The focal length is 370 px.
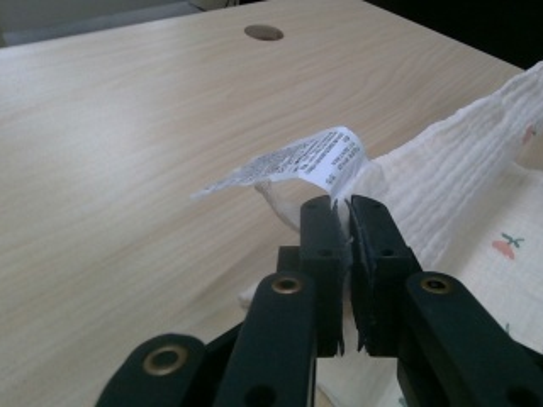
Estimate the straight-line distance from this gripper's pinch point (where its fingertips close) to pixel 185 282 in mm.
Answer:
125

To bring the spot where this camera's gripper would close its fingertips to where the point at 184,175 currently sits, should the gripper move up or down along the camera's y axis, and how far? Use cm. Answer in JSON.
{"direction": "up", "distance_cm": 2.7}

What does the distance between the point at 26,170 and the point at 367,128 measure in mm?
267

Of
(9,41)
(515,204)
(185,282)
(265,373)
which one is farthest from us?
(9,41)

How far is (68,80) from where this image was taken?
340 mm

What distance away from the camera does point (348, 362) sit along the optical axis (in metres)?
0.18

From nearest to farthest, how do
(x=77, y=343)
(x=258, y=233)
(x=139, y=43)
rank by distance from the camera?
(x=77, y=343) < (x=258, y=233) < (x=139, y=43)

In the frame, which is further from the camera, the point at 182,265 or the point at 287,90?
the point at 287,90

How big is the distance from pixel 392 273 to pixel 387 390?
13.5 cm

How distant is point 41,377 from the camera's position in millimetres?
172

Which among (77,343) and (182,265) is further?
(182,265)

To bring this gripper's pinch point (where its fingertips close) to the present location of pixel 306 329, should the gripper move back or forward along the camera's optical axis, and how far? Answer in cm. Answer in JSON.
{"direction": "back", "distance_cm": 5.3}

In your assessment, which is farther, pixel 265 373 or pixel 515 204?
pixel 515 204

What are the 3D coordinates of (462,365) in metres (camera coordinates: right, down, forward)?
(0.026, 0.022, 0.048)

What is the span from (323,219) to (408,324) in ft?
0.10

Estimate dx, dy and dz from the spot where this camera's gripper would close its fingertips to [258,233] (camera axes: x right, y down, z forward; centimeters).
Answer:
(-2.8, 1.2, 12.7)

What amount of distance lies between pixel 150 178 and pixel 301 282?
21.7 centimetres

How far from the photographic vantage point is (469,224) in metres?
0.26

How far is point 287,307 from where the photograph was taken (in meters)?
0.06

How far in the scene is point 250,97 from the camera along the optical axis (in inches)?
13.84

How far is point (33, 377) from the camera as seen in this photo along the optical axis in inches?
6.78

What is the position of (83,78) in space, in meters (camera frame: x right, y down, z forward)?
(-0.166, -0.111, 0.344)

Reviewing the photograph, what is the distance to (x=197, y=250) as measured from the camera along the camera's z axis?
0.23 m

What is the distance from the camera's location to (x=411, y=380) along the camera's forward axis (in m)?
0.07

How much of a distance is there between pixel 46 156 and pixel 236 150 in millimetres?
131

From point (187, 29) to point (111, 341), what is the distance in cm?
37.2

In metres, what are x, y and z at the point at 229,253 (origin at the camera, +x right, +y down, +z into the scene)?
(-0.025, 0.030, 0.226)
